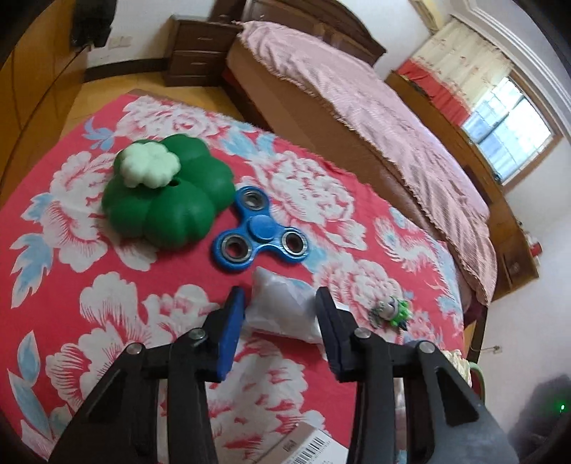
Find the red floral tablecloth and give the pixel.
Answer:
(89,321)

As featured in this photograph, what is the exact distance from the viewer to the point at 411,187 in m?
0.610

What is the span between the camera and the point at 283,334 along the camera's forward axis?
12.0 cm

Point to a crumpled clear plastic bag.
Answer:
(282, 311)

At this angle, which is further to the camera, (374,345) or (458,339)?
(458,339)

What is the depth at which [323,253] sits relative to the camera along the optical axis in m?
0.182

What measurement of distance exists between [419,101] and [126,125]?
3316 mm

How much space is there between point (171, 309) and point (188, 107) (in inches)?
8.61

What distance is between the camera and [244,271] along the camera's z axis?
0.144m

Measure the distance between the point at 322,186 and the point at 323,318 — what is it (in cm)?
16.0

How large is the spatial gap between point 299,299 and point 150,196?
10.5 cm

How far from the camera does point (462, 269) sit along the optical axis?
52.5 centimetres

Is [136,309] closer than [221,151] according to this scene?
Yes

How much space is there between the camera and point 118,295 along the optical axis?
9.9cm

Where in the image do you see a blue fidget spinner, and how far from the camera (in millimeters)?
(261, 232), 153 millimeters

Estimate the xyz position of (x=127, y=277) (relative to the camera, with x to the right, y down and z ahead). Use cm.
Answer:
(-9.3, 2.5, 10.6)

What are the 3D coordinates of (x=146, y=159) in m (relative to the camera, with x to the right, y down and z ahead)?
(-0.077, -0.043, 0.102)

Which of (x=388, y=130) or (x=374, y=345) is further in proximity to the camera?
(x=388, y=130)

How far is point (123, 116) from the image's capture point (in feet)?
0.529

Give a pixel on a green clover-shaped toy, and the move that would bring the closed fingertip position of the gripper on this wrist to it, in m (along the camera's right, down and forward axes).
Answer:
(168, 200), offset (-0.066, -0.055, -0.017)

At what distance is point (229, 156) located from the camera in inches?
7.58
